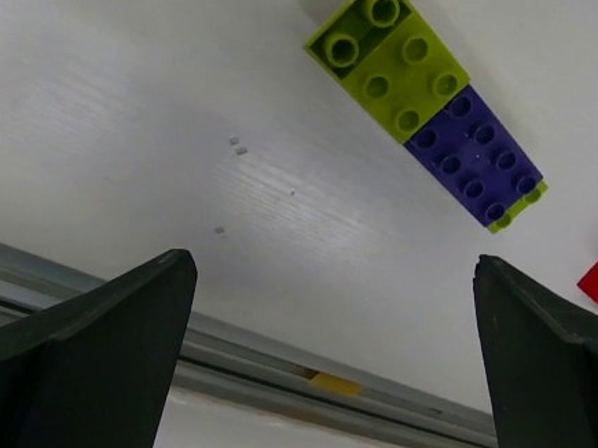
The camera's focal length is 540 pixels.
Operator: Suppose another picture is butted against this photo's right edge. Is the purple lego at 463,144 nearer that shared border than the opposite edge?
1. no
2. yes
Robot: 2
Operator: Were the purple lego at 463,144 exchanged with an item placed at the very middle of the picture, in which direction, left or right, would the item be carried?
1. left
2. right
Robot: 2
